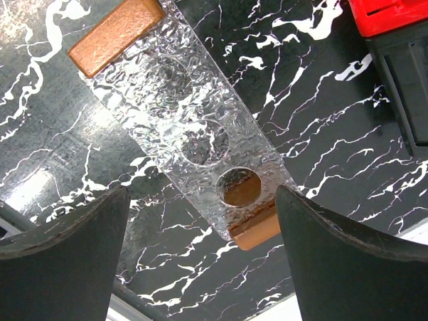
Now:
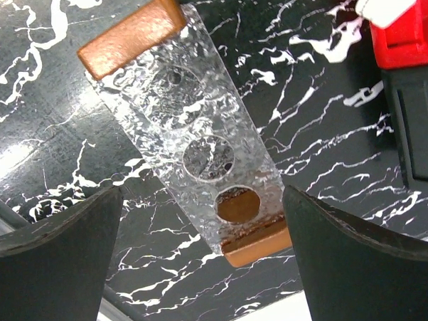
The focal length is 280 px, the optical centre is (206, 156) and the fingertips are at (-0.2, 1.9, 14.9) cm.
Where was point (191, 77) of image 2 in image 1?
[180, 68]
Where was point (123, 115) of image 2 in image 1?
[118, 109]
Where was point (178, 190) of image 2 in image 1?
[179, 178]
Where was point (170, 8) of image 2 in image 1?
[147, 0]
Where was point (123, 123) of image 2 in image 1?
[119, 118]
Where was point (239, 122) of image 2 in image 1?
[228, 104]
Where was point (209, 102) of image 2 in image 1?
[197, 88]
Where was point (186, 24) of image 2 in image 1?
[165, 15]
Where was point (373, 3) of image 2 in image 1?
out of view
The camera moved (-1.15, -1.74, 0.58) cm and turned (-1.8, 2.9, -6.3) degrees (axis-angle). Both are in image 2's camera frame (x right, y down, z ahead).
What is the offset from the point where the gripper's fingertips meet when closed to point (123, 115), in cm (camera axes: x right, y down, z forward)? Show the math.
Match in image 1: (118, 109)
Lens distortion: small
Without the rotation = (118, 109) rotated by (1.8, -2.9, 6.3) degrees = (108, 89)
Shift in y = 89 - 115 = -26 px
Pixels from centre = 89 - 156 = -67 px
Depth = (focal length * move down - pixels from centre * move ahead) / shift = (280 * (-1.74) - (-67) * 0.58) / (-26) = (-487.2 - (-38.86)) / (-26) = -448.34 / (-26) = 17.2 cm
Right of the camera = (x - centre x) * depth / focal length = (123 - 206) * 17.2 / 280 = -5.1 cm
Down from the camera = (y - centre y) * depth / focal length = (115 - 156) * 17.2 / 280 = -2.5 cm
Offset = (right, down, depth) - fingertips = (-5.1, -2.5, 17.2) - (-0.2, 1.9, 14.9) = (-4.9, -4.4, 2.3) cm
Between the fingers? no
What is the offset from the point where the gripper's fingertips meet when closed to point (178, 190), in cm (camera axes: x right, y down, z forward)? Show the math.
Match in image 1: (179, 178)
Lens distortion: small
Without the rotation = (179, 178) rotated by (1.8, -2.9, 6.3) degrees = (163, 165)
Shift in y = 165 - 190 = -25 px
Pixels from centre = 165 - 156 = 9 px
Depth = (focal length * move down - pixels from centre * move ahead) / shift = (280 * (-1.74) - 9 * 0.58) / (-25) = (-487.2 - 5.22) / (-25) = -492.42 / (-25) = 19.7 cm
Right of the camera = (x - centre x) * depth / focal length = (178 - 206) * 19.7 / 280 = -2.0 cm
Down from the camera = (y - centre y) * depth / focal length = (190 - 156) * 19.7 / 280 = 2.4 cm
Offset = (right, down, depth) - fingertips = (-2.0, 2.4, 19.7) - (-0.2, 1.9, 14.9) = (-1.8, 0.5, 4.8) cm
Between the fingers? no
